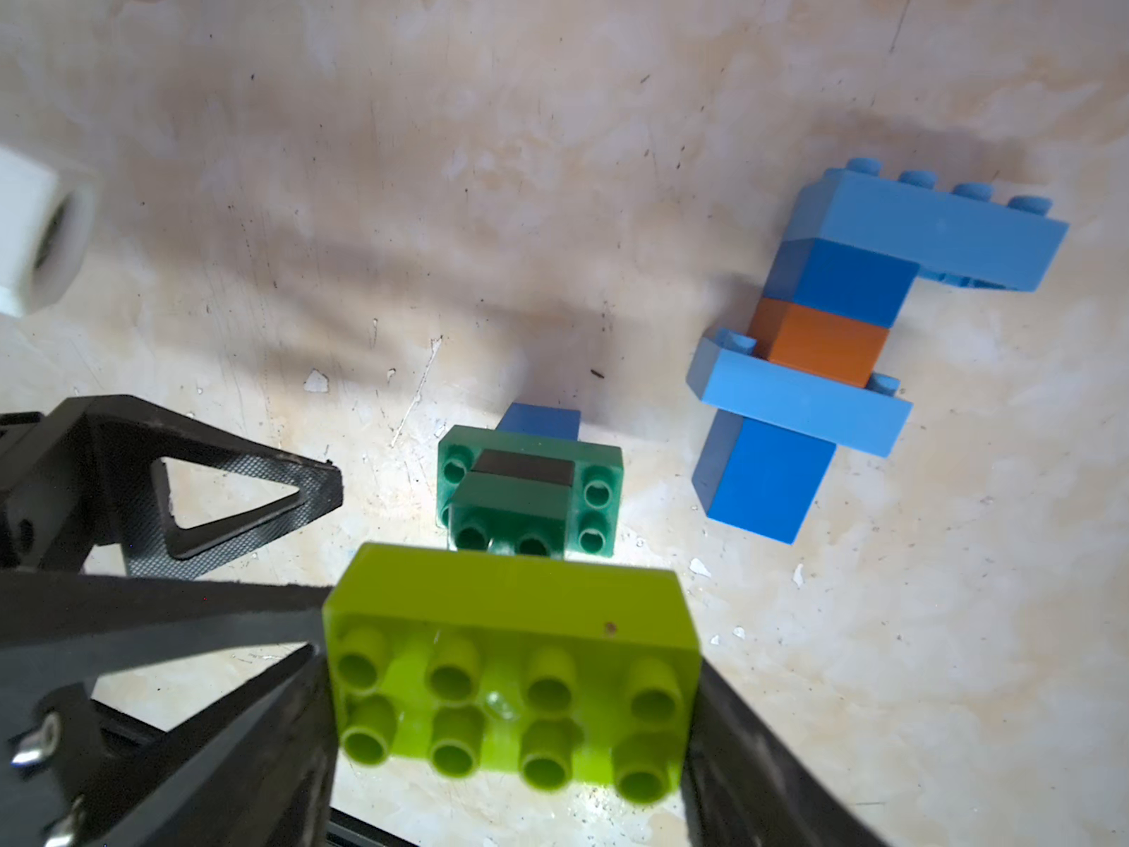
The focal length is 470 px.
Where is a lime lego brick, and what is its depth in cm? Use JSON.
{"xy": [505, 663], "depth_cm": 8.0}
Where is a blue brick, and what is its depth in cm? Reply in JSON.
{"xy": [764, 466], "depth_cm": 17.1}
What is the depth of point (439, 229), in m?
0.206
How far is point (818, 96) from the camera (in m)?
0.168
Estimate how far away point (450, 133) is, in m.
0.196
